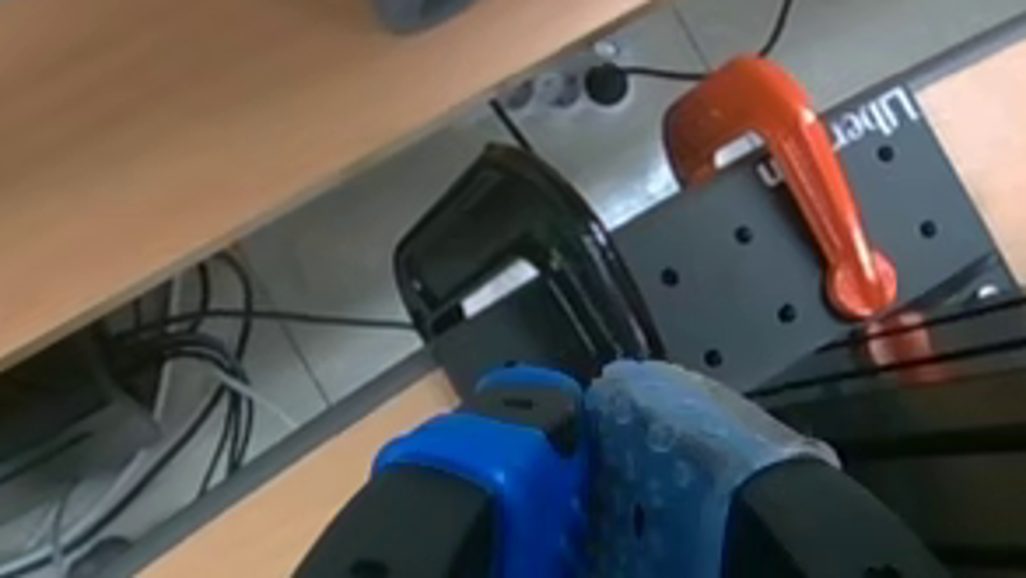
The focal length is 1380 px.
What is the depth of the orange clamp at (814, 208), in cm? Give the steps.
Real size ≈ 10.1 cm
Opposite edges: (694, 88), (894, 288)
Size in pixels = √((894 − 694)² + (288 − 88)²) = 283 px
Distance from the camera = focal length × real size / size in pixels = 1380 × 10.1 / 283 = 49.3 cm
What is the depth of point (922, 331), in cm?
37.3
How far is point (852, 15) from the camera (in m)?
1.271
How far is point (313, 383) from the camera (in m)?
1.190
